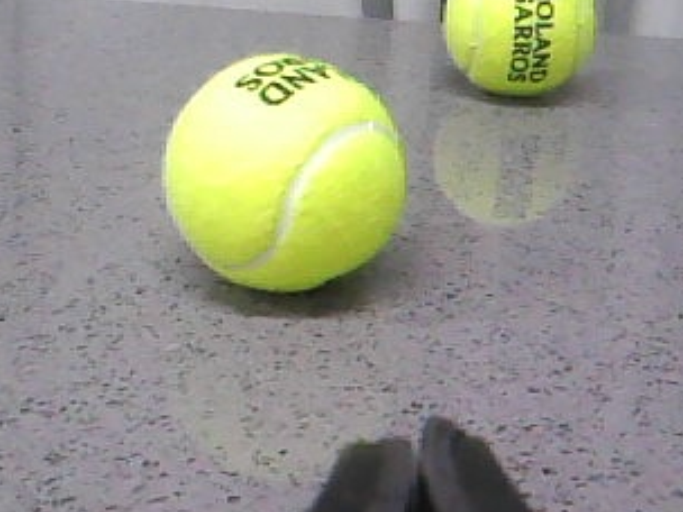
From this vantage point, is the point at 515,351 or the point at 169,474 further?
the point at 515,351

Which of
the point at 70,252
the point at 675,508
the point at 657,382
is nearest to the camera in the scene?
the point at 675,508

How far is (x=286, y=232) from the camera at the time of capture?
0.292 metres

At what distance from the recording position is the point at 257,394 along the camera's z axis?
0.278m

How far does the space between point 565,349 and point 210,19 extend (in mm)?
378

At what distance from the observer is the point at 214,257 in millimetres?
305

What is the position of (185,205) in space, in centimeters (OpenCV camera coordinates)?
(-4.2, -1.4, 30.1)

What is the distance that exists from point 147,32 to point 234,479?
0.388 m

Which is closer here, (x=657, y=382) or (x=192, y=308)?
(x=657, y=382)

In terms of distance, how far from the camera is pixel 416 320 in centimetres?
31.4

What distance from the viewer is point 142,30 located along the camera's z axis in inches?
23.38

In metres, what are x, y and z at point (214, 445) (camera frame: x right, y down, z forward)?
(-0.029, 0.044, 0.258)

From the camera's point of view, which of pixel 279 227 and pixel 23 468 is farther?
pixel 279 227

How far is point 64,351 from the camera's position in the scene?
0.294 metres

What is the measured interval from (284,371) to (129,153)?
16.8 cm

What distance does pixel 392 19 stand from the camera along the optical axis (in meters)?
0.643

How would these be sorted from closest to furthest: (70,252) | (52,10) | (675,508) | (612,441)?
(675,508)
(612,441)
(70,252)
(52,10)

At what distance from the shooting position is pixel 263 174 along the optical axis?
0.940 feet

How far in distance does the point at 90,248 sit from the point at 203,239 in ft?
0.204

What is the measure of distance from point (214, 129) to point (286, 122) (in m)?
0.019

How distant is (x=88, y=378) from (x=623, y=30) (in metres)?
0.458

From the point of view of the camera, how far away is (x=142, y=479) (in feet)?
0.811

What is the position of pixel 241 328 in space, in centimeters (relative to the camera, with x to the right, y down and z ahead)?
(-2.8, 2.0, 30.7)
